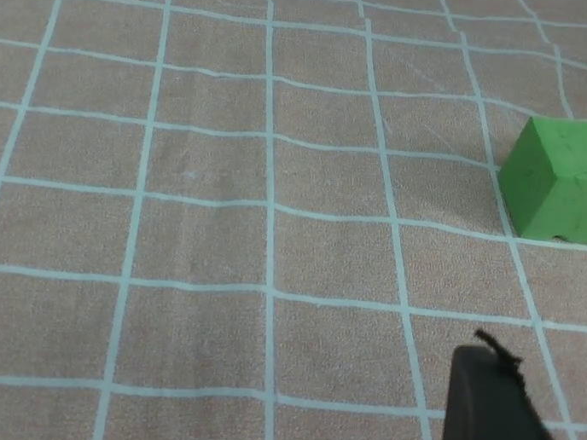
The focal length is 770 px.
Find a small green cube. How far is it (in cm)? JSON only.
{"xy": [567, 176], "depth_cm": 28.3}
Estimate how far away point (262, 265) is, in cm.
27.9
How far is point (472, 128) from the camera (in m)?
0.355
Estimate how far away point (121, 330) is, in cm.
24.9
